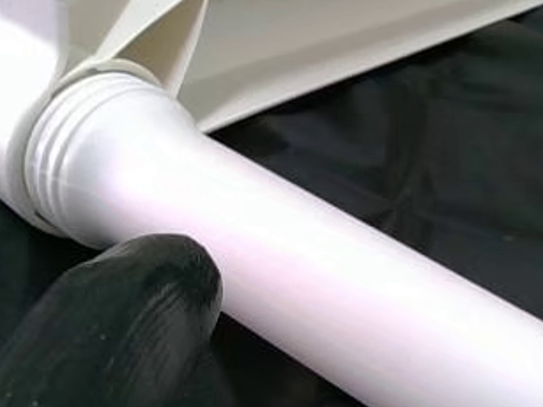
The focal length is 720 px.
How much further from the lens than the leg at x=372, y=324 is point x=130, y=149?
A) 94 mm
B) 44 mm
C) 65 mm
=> B)
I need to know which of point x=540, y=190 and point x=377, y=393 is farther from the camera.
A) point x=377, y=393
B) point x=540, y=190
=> B)
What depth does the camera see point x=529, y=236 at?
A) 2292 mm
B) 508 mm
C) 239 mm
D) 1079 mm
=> C)
